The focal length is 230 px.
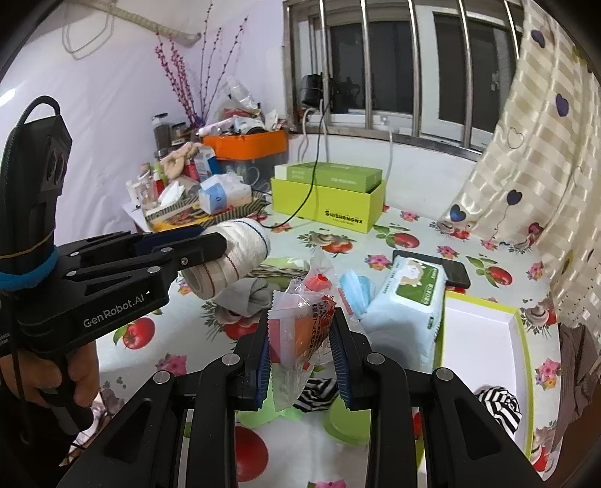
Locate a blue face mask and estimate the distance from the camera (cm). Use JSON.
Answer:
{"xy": [357, 289], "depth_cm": 32.6}

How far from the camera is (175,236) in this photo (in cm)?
16.0

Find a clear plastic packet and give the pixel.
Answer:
(301, 327)

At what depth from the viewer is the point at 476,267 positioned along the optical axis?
394mm

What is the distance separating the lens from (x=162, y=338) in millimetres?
290

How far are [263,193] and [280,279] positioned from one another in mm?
466

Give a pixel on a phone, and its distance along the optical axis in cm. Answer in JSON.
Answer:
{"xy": [455, 270], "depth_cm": 37.6}

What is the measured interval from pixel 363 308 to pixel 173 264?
25.0 cm

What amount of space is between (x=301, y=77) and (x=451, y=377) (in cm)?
88.3

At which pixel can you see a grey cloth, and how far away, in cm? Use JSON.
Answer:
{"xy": [248, 297], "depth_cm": 31.3}

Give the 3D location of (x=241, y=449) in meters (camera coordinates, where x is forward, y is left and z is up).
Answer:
(0.170, 0.060, -0.200)

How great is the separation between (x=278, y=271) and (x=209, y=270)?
0.689 feet

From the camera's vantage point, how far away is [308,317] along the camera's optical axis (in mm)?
103

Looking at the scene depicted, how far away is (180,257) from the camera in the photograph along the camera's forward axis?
0.13 meters

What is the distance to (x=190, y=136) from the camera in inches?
31.64

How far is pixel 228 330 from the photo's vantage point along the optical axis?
0.31 meters

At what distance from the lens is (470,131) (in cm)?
39.0

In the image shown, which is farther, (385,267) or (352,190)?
(352,190)

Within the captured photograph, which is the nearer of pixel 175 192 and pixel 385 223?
pixel 385 223

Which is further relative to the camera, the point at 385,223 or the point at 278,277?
the point at 385,223

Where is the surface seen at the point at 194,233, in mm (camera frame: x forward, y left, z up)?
(171, 84, 18)
